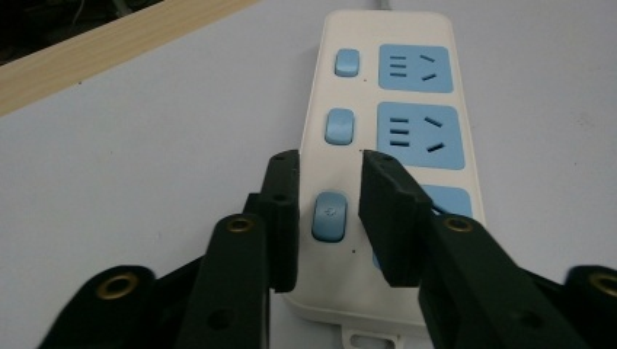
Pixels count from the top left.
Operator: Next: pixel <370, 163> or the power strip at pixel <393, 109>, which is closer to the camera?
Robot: pixel <370, 163>
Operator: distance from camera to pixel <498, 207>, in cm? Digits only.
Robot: 14.4
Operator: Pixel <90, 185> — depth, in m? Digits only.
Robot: 0.162
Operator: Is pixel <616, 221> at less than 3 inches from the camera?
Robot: No.
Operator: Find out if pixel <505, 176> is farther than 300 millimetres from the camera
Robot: No.
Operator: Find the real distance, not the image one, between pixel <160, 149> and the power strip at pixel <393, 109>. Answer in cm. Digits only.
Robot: 12.4
